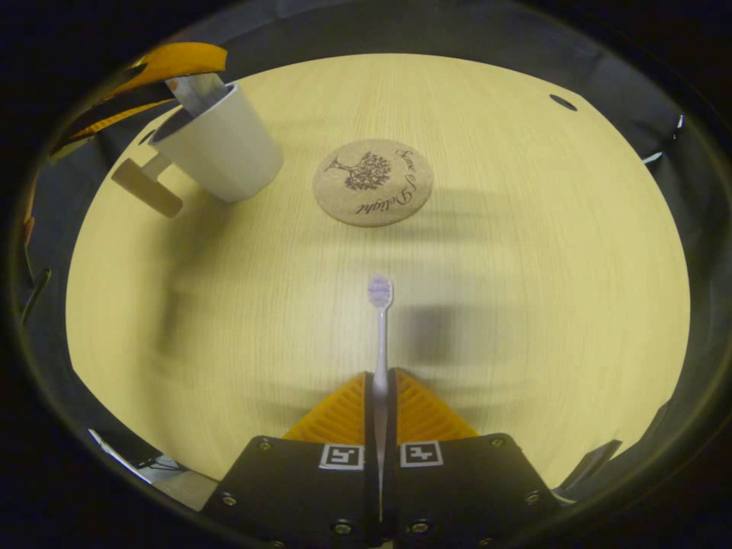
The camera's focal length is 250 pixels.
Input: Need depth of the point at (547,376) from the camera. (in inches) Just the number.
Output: 5.0
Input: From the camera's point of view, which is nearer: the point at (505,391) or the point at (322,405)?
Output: point at (322,405)
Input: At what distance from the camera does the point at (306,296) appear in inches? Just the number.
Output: 6.3
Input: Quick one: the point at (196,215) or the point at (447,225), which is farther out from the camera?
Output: point at (196,215)
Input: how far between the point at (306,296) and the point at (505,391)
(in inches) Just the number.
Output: 6.1
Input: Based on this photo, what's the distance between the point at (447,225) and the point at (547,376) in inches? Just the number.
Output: 5.8
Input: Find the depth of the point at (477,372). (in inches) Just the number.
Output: 5.3
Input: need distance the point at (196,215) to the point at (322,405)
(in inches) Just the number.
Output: 8.7
